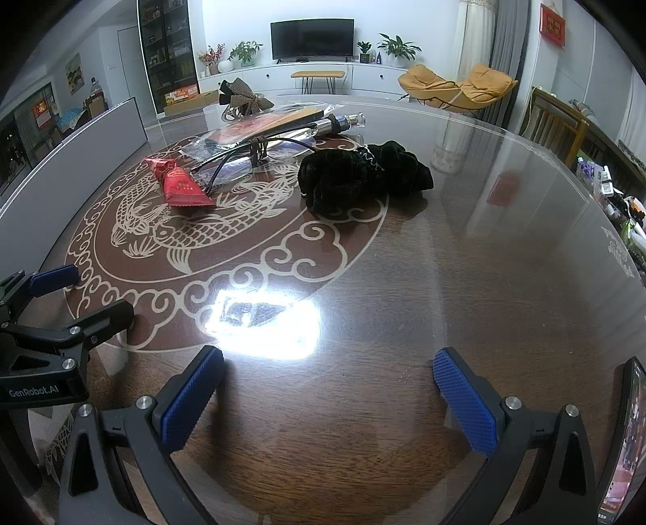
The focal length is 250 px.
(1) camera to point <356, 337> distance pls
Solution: roughly 0.120m
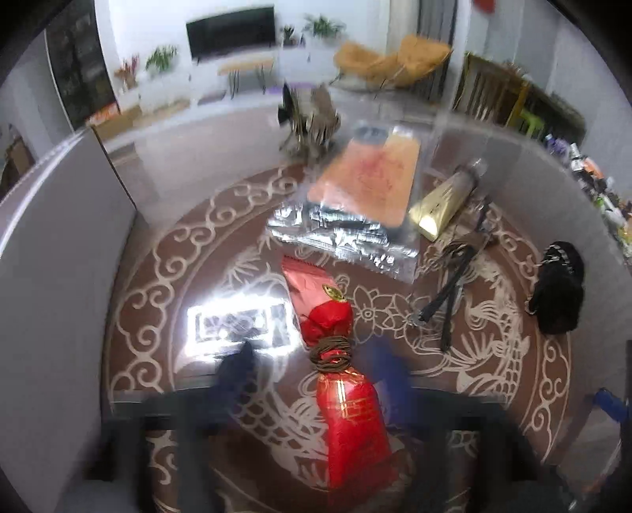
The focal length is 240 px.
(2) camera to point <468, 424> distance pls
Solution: roughly 0.053m
